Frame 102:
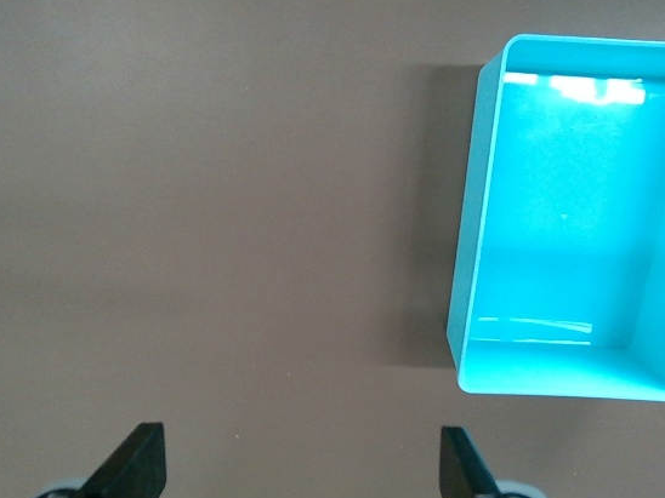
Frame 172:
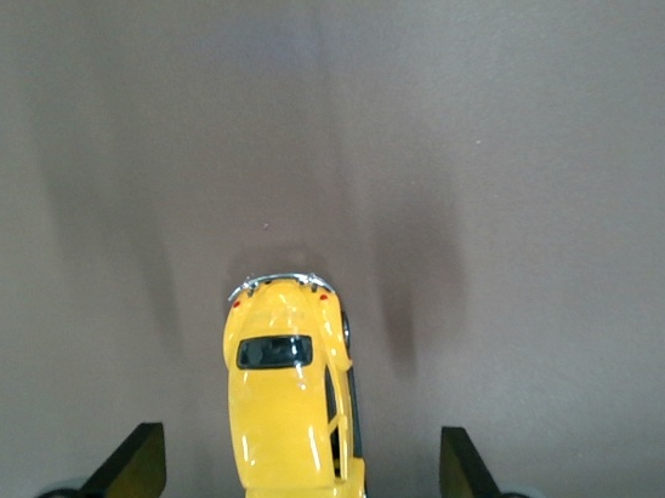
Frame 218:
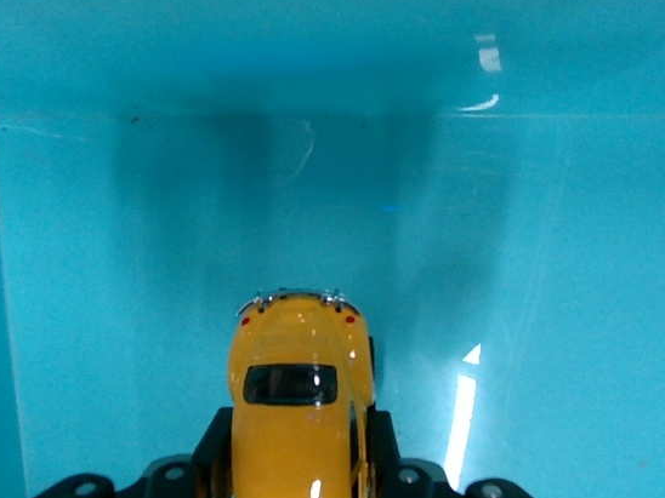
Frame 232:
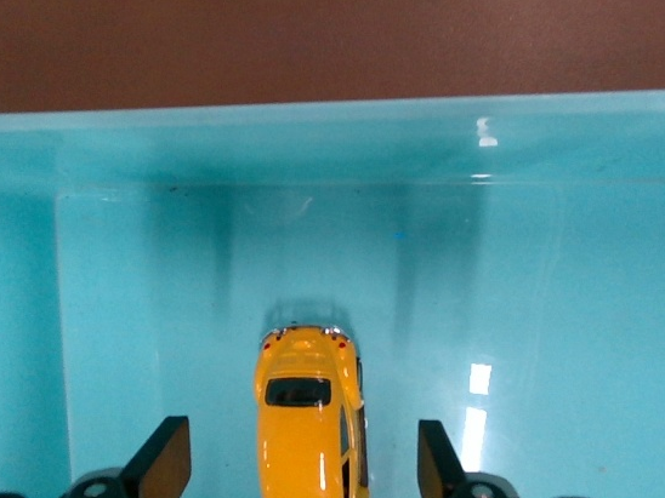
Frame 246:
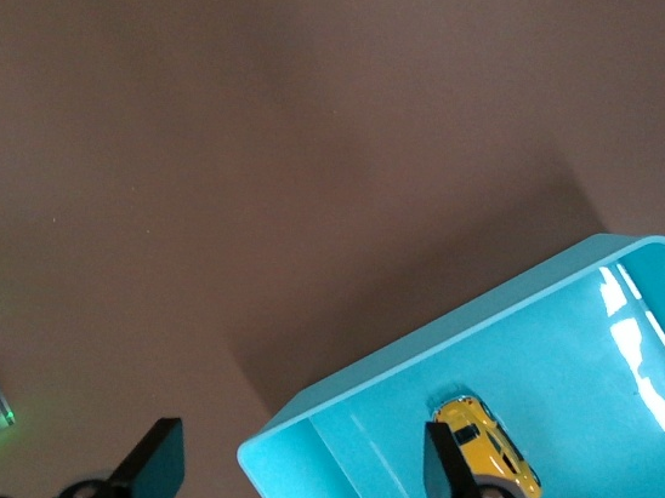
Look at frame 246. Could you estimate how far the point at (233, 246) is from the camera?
426 millimetres.
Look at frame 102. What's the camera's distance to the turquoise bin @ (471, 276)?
425 millimetres.
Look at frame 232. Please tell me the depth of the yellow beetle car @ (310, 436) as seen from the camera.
178 millimetres.
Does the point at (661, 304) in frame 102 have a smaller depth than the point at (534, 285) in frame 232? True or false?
False.
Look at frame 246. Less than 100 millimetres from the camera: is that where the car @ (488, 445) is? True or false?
False.
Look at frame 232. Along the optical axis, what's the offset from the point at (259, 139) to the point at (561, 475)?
57 millimetres.
